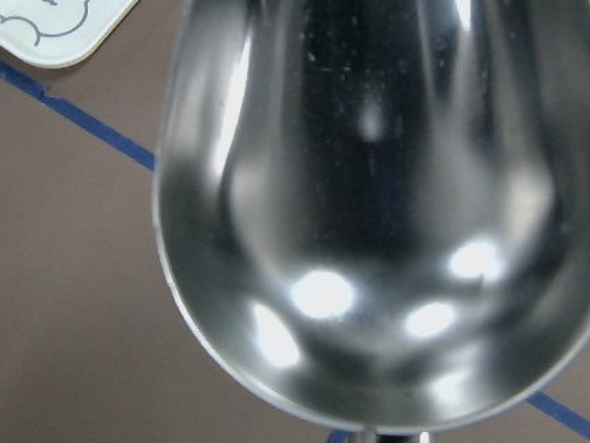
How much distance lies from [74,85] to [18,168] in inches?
2.43

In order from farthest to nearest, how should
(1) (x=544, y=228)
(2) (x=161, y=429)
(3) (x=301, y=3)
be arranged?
(2) (x=161, y=429)
(3) (x=301, y=3)
(1) (x=544, y=228)

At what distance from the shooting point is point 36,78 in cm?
40.7

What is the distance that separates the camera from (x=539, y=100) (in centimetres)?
16.5

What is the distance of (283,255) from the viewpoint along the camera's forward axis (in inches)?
7.11

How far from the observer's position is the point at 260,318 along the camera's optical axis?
0.533ft

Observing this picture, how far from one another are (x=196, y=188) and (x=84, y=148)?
0.256 meters

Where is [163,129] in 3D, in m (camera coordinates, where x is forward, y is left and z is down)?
(0.167, 0.034, -0.024)

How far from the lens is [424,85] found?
181mm

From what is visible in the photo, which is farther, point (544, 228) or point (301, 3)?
point (301, 3)

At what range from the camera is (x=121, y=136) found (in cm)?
40.4

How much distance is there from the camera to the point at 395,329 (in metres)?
0.168

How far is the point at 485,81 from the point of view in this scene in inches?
7.09

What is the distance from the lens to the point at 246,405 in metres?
0.378

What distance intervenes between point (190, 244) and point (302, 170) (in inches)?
1.61

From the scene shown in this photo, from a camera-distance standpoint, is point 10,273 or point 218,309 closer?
point 218,309

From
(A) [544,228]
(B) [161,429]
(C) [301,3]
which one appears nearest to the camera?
(A) [544,228]

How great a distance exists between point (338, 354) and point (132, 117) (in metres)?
0.286

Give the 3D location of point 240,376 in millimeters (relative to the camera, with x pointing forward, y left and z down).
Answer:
(143, 12, 34)

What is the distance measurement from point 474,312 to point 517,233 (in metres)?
0.023

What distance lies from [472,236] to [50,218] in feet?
0.953

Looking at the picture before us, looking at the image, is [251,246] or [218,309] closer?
[218,309]

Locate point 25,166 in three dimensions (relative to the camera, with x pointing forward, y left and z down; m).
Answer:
(0.396, 0.164, -0.034)
